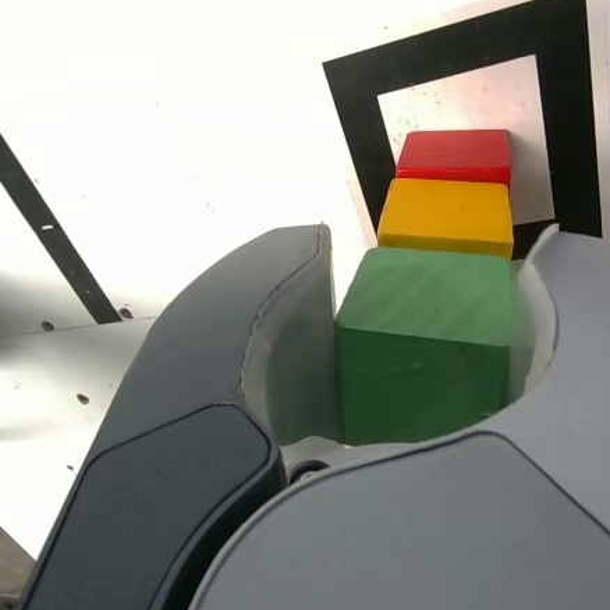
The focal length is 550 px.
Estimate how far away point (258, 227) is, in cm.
27.0
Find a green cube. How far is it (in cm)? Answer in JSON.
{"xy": [425, 318], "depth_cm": 12.3}
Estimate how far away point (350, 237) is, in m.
0.262
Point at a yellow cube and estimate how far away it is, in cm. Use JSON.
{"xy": [450, 216], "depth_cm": 17.0}
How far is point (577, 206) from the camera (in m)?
0.229
